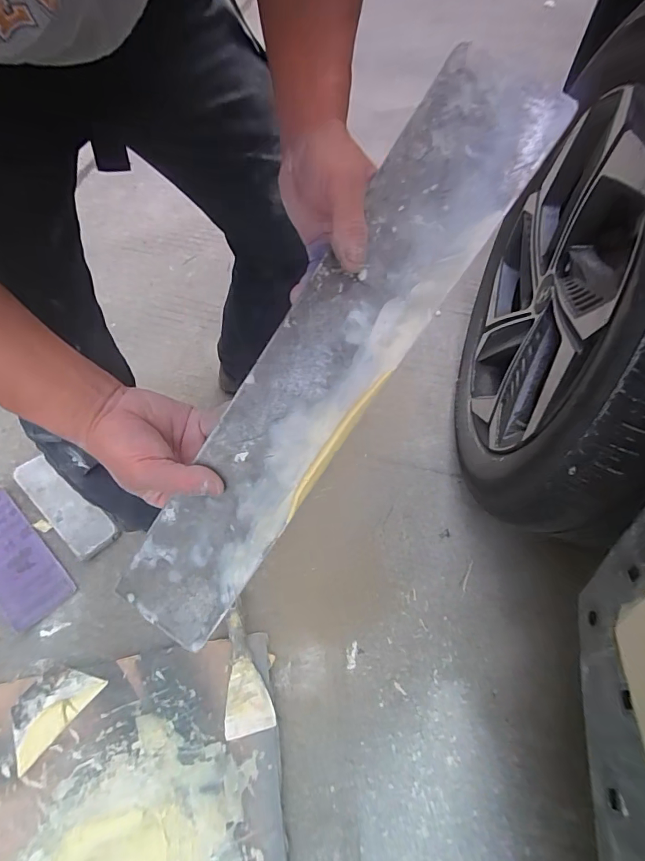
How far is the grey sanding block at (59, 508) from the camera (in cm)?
79.7
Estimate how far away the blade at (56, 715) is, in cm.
63.0
